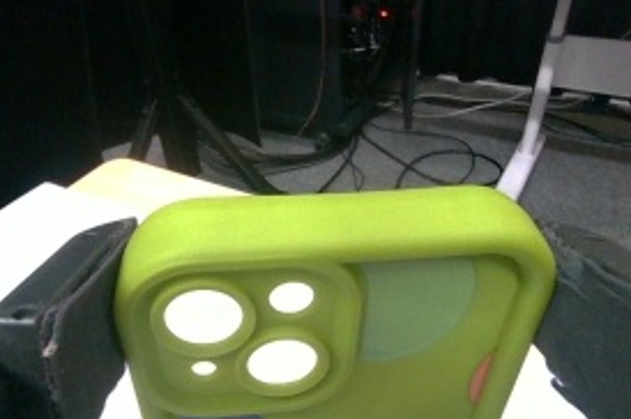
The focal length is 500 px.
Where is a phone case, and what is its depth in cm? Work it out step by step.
Location: (330, 314)
Edges: (123, 343), (528, 343)
Size in the image = 528 - 123 = 405 px
Actual size: about 6.9 cm
Distance = focal length * actual size / size in the image = 500 * 6.9 / 405 = 8.5 cm
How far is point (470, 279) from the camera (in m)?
0.081
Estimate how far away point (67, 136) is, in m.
1.332
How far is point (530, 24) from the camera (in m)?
1.799
